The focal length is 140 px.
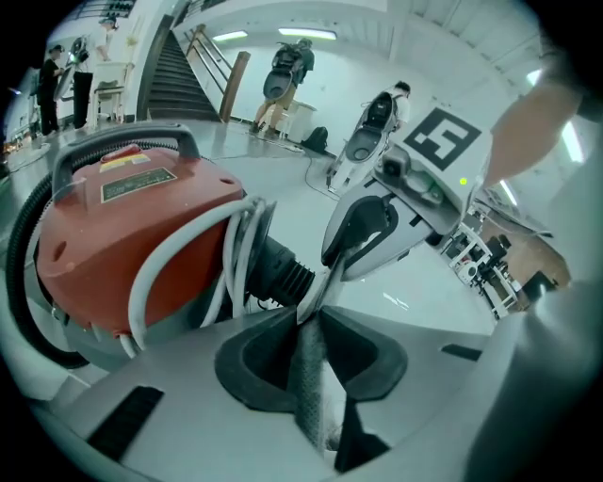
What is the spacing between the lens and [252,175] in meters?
0.77

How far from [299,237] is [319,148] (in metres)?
2.49

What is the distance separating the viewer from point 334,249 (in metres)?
0.15

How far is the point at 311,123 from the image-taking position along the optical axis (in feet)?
8.19

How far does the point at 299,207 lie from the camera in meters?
1.13

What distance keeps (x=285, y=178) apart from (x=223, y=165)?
71.0 centimetres

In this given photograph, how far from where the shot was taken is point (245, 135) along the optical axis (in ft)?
4.11

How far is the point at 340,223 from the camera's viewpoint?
6.05 inches

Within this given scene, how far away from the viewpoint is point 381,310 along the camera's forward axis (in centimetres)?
67.0

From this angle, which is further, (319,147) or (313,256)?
(319,147)

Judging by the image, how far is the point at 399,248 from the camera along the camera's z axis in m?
0.12

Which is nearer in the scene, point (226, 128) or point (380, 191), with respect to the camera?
point (380, 191)

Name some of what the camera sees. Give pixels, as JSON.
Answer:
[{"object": "white cable", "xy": [155, 272]}, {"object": "red vacuum cleaner", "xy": [132, 225]}, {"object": "black ribbed connector", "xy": [280, 270]}]

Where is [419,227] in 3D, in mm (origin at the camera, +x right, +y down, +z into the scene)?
(108, -11, 111)

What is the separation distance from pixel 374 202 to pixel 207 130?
157.3 centimetres

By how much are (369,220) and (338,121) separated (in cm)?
322.0

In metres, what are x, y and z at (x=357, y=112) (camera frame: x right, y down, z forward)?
(1.036, -2.463, 2.102)

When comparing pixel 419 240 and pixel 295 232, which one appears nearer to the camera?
pixel 419 240
